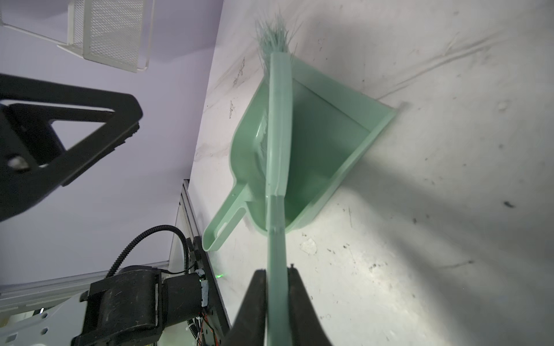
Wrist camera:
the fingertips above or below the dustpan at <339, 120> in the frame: below
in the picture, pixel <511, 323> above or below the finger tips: below
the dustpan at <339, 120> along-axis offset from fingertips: 8.0 cm
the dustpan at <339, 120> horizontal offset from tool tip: 5.0 cm to the right
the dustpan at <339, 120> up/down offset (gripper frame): 5.2 cm up
